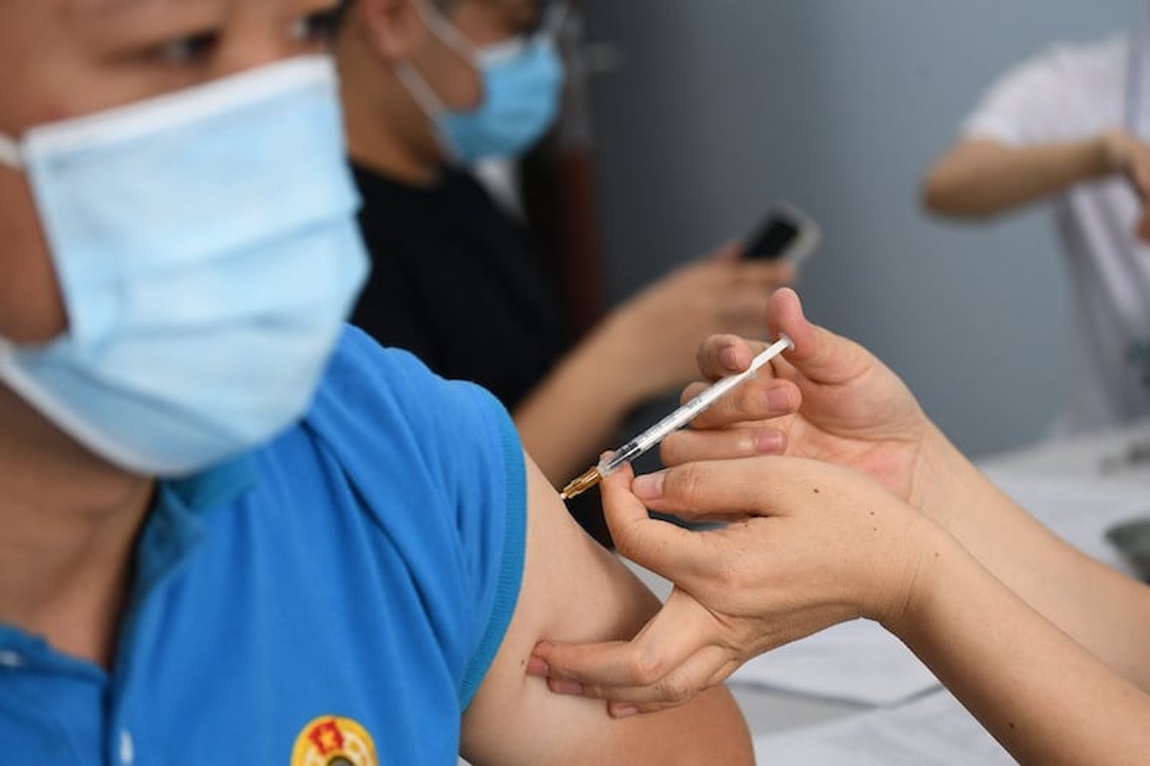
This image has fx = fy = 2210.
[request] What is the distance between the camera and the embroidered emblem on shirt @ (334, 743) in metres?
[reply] Close to 1.36 m.
